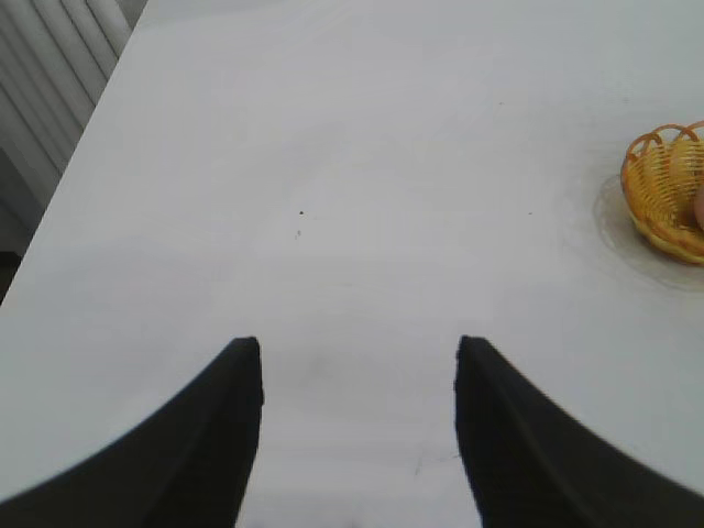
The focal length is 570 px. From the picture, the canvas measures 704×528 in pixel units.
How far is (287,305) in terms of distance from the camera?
0.379m

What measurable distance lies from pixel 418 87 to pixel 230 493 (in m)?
0.453

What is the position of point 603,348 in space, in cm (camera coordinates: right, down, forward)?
(15.2, 6.2, 35.6)

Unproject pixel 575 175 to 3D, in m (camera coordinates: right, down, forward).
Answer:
(0.168, -0.057, 0.441)

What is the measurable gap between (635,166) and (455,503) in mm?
256

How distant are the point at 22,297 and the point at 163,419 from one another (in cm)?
36.1

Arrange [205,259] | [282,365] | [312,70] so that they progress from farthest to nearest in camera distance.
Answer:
[312,70]
[205,259]
[282,365]

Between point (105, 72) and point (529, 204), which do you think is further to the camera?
point (105, 72)

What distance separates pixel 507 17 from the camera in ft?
1.858

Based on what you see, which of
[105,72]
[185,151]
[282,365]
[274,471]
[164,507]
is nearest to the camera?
[164,507]

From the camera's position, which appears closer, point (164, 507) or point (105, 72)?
point (164, 507)

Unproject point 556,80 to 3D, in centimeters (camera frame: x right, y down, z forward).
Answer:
(17.5, -15.0, 50.8)

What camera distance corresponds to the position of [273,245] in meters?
0.408

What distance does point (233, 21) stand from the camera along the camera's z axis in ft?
1.888

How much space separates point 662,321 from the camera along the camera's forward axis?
36.6 centimetres

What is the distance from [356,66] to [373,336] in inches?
10.91

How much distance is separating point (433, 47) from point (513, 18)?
9.3 cm

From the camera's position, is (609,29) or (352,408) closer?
(352,408)

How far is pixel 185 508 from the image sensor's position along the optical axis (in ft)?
0.247

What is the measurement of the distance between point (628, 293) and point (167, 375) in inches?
11.88

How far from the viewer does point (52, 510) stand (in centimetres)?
6.3

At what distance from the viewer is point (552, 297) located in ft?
1.240

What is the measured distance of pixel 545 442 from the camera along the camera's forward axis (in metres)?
0.081
